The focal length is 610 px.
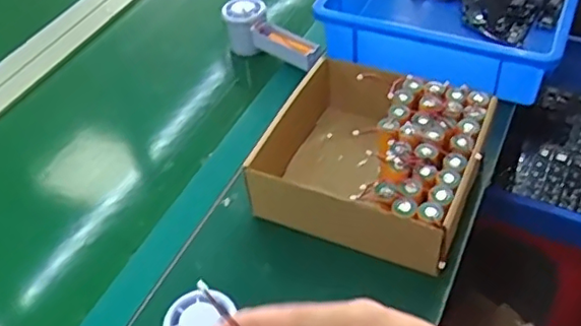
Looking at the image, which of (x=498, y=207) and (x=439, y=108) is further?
(x=498, y=207)

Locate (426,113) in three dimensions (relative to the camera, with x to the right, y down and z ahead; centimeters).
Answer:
(13.3, -4.9, 59.9)

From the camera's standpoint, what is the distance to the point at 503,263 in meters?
1.12

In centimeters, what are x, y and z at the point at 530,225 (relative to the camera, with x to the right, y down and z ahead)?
(37.5, 9.8, 94.9)

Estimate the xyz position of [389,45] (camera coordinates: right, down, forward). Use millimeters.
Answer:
(118, -140, 727)

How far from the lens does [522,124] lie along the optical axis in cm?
94.4

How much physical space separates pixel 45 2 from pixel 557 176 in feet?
3.99

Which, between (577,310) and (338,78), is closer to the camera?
(338,78)

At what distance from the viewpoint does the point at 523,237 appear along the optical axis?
3.364 ft

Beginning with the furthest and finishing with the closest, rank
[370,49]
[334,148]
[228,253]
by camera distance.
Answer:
[370,49] → [334,148] → [228,253]

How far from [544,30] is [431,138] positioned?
1.128 feet

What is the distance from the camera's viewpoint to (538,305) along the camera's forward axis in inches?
44.71

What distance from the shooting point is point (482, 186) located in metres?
0.64

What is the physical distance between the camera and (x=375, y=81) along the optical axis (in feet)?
2.01

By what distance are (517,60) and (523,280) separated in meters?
0.60

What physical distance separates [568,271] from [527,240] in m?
0.11

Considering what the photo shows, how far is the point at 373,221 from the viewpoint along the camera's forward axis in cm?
53.0

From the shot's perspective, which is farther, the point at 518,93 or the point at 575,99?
the point at 575,99

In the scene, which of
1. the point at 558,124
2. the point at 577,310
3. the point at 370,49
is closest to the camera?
the point at 370,49

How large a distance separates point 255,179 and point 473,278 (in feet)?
2.40

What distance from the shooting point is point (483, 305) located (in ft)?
3.80

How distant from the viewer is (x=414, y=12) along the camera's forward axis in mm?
895

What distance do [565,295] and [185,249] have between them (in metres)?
0.80
